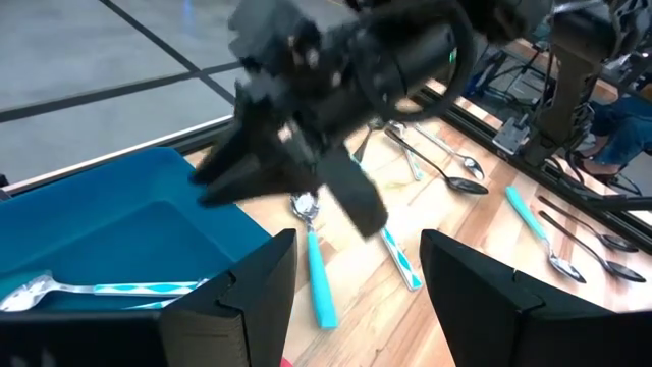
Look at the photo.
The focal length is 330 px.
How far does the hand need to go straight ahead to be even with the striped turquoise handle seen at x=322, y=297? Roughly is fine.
roughly 18cm

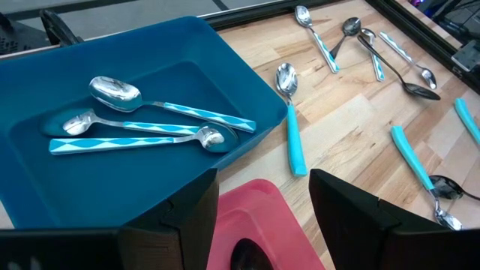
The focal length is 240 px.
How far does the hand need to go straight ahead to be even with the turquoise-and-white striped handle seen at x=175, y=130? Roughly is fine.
roughly 18cm

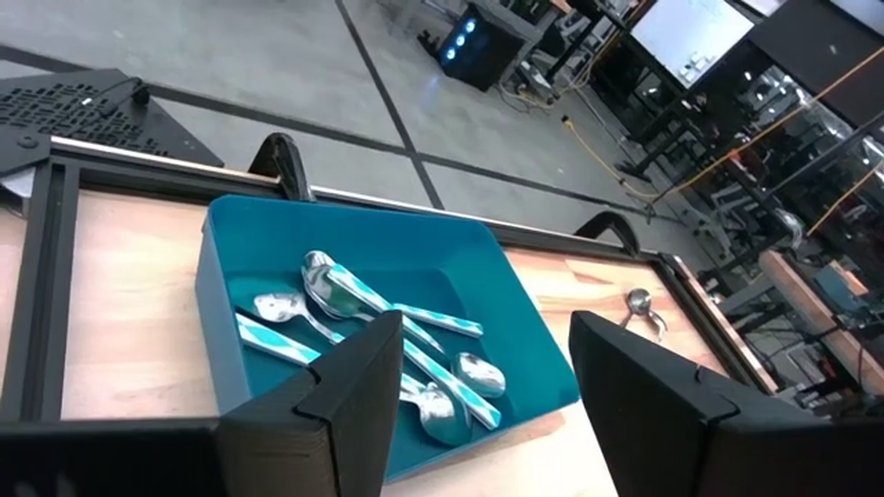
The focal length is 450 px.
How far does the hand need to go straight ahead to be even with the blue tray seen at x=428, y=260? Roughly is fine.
roughly 31cm

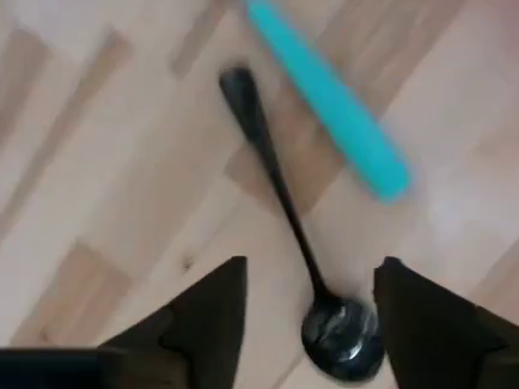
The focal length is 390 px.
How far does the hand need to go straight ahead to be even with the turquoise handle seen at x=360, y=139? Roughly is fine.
roughly 7cm

